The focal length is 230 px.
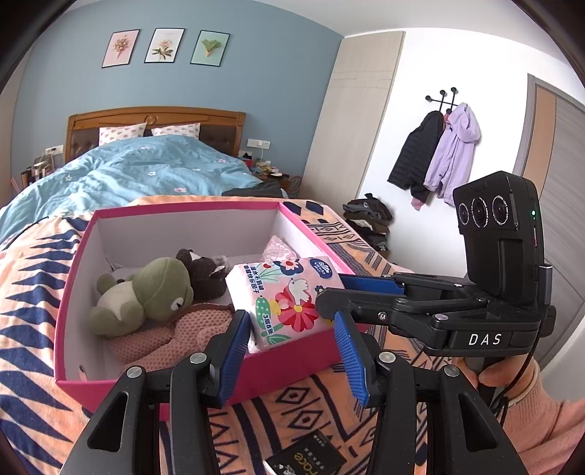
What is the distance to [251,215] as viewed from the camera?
0.35m

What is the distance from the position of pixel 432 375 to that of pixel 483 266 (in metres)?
0.11

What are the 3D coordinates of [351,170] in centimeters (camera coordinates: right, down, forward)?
(53.2, -80.7, 192.7)

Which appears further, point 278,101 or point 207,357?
point 278,101

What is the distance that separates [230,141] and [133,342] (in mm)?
2085

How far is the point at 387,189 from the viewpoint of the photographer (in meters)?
1.65

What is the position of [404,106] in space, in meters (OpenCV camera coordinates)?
(0.885, -1.221, 1.346)

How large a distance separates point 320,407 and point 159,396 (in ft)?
0.67

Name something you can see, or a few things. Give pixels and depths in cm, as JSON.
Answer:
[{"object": "pink knit toy", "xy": [161, 336], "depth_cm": 19.0}, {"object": "dark furry toy", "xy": [207, 272], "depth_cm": 25.5}, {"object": "green frog toy", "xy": [146, 292], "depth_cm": 18.0}]

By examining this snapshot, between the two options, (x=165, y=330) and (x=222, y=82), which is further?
(x=222, y=82)

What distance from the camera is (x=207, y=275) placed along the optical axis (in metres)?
0.25

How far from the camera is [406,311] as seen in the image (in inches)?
3.98

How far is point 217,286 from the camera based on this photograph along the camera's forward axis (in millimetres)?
261

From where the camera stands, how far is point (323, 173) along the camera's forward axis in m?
2.23

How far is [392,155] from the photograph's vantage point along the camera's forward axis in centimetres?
156.1

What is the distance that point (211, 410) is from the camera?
0.17 metres

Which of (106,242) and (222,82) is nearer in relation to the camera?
(106,242)

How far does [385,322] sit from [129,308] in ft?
0.70
